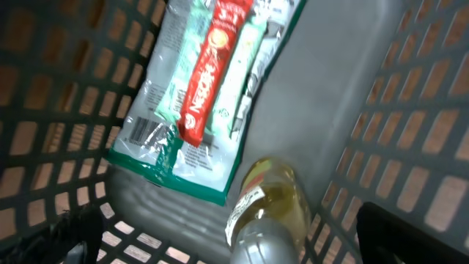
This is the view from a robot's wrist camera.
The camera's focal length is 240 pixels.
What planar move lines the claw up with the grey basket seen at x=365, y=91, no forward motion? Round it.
13 cm right, 1 cm up
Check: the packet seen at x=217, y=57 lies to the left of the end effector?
Yes
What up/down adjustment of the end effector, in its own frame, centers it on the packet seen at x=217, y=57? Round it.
4 cm up
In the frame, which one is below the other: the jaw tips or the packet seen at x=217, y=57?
The jaw tips
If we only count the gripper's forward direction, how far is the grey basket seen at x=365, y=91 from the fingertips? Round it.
Roughly 16 cm
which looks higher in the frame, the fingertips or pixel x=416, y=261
The fingertips
